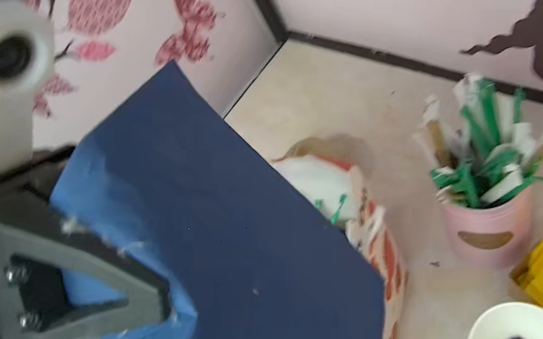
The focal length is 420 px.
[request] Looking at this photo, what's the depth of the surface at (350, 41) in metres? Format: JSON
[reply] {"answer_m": 0.895}
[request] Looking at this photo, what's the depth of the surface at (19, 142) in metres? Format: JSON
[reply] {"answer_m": 0.198}
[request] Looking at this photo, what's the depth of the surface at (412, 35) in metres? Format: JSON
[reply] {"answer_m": 0.760}
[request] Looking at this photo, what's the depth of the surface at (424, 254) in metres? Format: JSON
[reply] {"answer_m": 0.590}
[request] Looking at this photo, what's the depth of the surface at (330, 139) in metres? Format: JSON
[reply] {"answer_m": 0.770}
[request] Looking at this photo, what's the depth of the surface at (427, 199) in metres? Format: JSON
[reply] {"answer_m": 0.629}
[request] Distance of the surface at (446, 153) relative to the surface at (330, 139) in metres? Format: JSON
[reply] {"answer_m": 0.314}
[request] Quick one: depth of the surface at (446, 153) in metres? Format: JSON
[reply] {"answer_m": 0.472}
